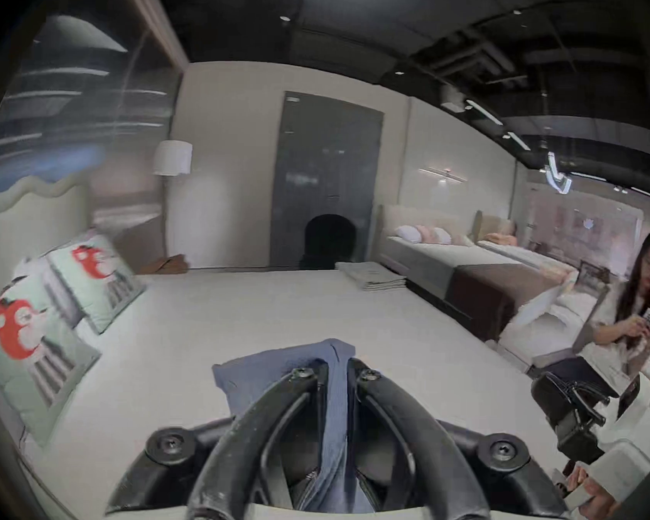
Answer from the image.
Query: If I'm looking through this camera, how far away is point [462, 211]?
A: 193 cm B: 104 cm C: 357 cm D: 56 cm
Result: C
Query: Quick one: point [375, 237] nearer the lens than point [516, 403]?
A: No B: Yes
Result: A
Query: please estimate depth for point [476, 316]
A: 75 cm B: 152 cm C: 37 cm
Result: B
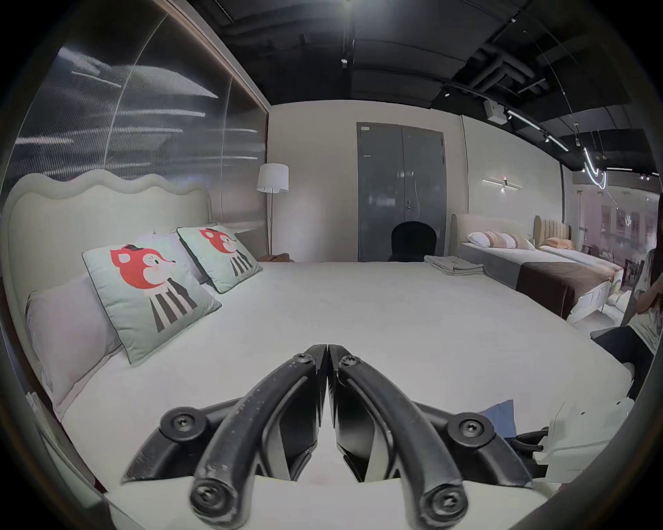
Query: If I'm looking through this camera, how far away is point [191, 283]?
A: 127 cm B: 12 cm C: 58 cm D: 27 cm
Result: C
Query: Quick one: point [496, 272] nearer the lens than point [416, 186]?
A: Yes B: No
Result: A
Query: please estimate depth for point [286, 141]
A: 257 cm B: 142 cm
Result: A
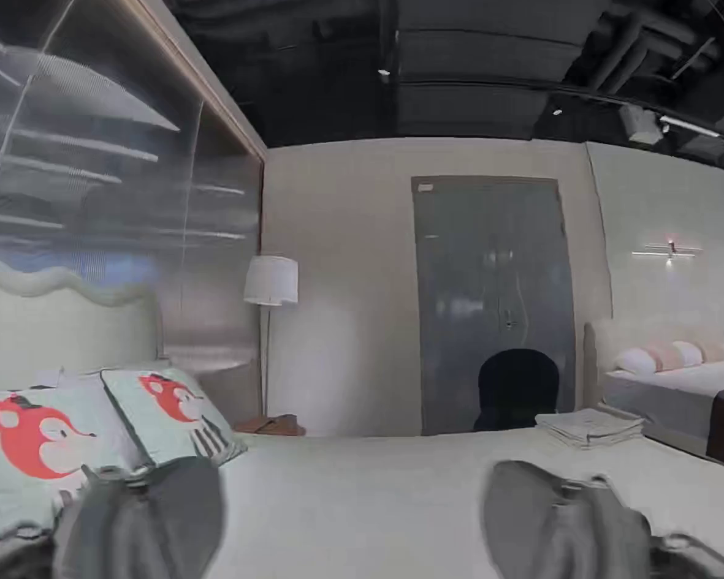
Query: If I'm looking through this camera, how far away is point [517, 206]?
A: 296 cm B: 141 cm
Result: A
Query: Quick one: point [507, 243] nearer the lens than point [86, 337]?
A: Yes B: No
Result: B
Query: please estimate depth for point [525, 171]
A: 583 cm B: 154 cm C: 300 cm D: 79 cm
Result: C
